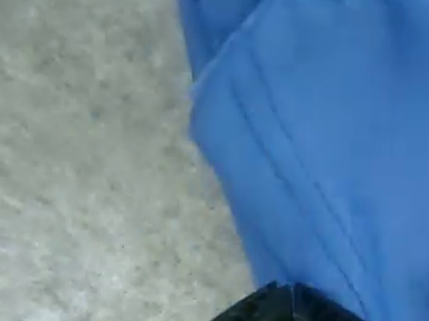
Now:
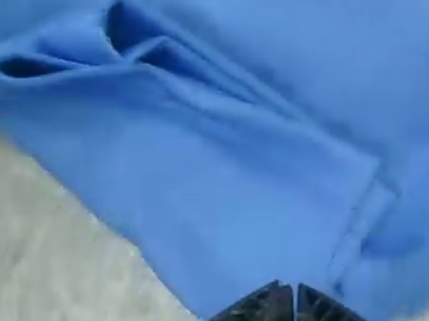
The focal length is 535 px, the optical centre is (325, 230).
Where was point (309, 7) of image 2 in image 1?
out of view
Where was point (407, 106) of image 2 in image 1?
out of view
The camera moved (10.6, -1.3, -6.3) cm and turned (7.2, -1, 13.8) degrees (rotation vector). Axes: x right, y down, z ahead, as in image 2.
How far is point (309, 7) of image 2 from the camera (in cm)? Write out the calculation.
Match in image 1: out of view, so can't triangulate
Depth by eye ≈ 16.1 cm
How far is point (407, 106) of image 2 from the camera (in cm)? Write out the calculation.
Match in image 1: out of view, so can't triangulate
Depth by eye ≈ 17.2 cm
